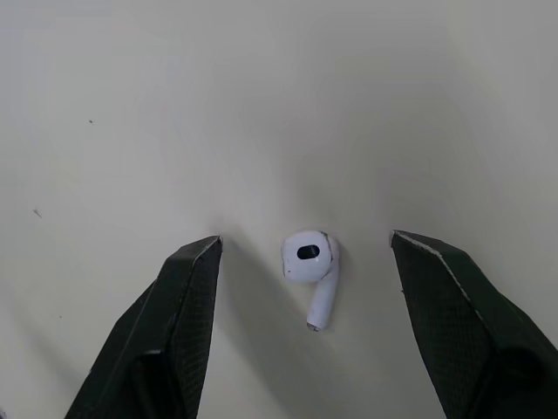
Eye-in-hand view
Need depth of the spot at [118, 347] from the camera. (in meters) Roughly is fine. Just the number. 0.06
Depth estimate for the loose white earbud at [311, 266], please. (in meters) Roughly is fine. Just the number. 0.10
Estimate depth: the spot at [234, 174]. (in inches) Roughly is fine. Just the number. 4
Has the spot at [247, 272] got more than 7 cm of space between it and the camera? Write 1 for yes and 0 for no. 1
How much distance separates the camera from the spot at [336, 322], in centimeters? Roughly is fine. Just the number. 11
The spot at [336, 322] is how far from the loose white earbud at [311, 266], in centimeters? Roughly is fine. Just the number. 2
